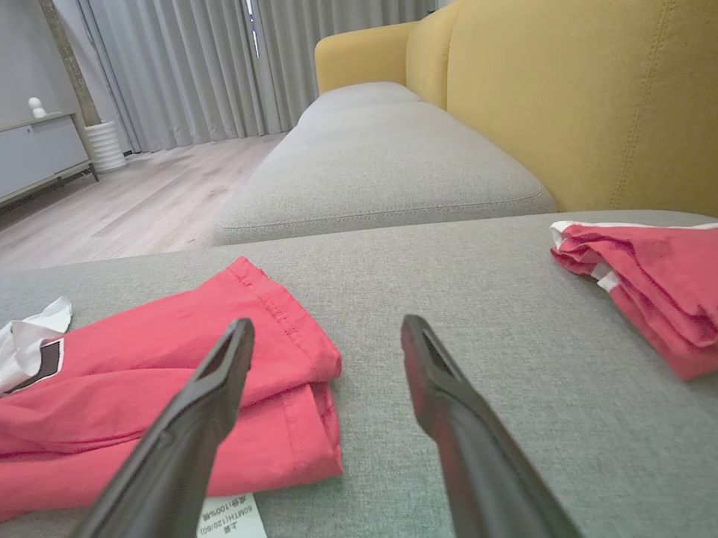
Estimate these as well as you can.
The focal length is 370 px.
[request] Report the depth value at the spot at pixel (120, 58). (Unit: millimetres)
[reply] 3181
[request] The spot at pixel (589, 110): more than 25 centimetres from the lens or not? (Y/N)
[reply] Y
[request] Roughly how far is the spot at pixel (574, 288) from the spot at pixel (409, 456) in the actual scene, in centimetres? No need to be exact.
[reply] 17
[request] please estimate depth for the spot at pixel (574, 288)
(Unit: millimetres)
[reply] 261
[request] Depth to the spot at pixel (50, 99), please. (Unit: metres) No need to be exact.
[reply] 2.56
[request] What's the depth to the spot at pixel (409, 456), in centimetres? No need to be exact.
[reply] 16
